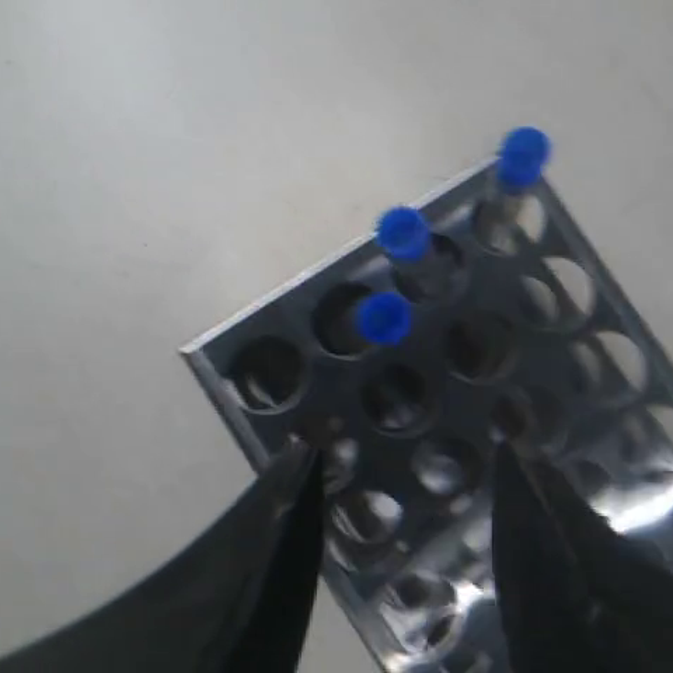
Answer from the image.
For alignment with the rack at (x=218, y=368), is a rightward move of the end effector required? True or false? false
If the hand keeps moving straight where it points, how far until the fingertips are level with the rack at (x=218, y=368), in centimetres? 6.3 centimetres
